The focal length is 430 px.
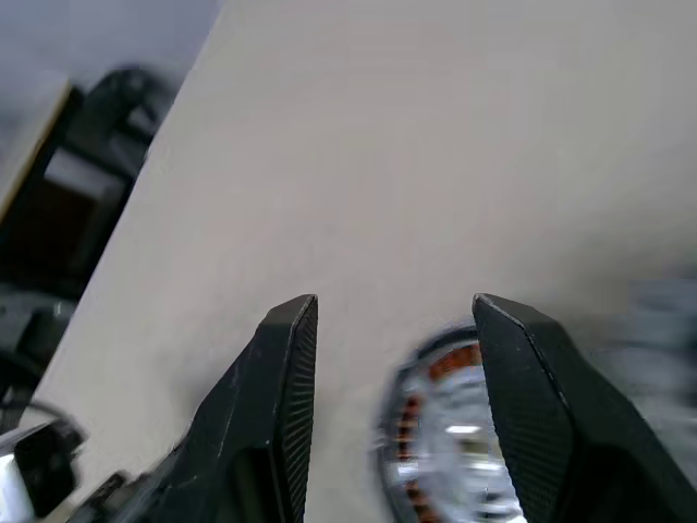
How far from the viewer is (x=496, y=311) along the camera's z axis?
0.283 ft

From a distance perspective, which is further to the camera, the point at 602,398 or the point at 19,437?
the point at 19,437

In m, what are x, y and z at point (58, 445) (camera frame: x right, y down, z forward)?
(-0.152, 0.098, 0.228)

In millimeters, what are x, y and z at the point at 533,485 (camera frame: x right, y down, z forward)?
(31, 37, 70)

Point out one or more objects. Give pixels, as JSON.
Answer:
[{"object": "housing", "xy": [445, 437]}]

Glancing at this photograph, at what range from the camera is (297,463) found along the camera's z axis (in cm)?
6.8

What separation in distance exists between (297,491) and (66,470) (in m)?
0.222

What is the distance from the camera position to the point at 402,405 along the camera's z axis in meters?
0.182

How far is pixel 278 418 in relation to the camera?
2.43 inches

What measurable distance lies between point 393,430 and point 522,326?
0.121m

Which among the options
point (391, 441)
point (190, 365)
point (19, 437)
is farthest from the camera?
point (190, 365)

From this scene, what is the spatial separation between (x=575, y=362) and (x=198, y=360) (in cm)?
32.0

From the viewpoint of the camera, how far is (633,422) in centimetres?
6.1

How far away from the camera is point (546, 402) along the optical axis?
0.218 ft

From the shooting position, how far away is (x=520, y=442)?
0.075 meters

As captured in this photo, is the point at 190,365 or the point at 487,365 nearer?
the point at 487,365

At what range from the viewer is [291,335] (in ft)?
0.251

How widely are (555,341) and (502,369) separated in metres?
0.014
